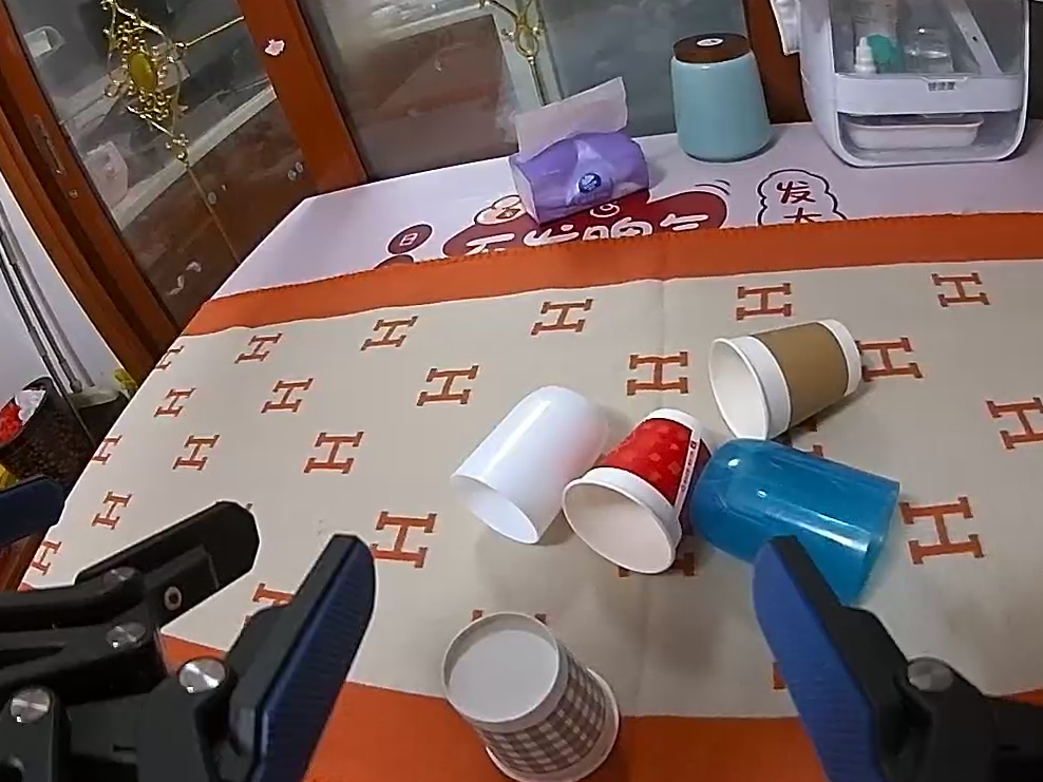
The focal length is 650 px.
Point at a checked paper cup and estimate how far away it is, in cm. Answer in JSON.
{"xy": [533, 697], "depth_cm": 24.1}
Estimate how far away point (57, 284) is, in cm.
120.6
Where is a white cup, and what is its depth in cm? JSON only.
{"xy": [527, 462], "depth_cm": 38.3}
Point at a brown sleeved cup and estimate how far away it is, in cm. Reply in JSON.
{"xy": [783, 376], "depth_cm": 37.6}
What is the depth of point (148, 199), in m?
1.12
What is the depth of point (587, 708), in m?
0.27
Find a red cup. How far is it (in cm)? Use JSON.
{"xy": [640, 492], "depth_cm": 33.0}
